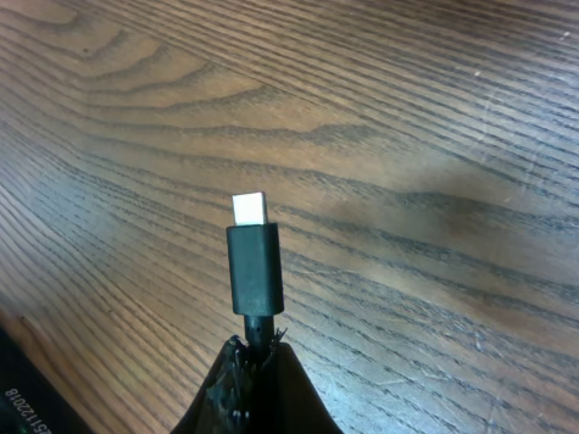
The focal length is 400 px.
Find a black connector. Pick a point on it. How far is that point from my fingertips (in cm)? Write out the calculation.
Where the fingertips would meet: at (267, 363), depth ≈ 9.5 cm
Black connector: at (254, 238), depth ≈ 8.9 cm
Ahead = object depth − fingertip depth = 8.9 − 9.5 = -0.6 cm
Right of the fingertips ≈ -0.3 cm
Down from the fingertips ≈ -3.0 cm
Total distance = √(ahead² + right² + down²) = √((-0.6)² + (-0.3)² + (-3.0)²) = 3.1 cm
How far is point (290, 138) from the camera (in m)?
0.159
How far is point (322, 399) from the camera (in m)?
0.153
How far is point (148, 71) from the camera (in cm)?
19.6
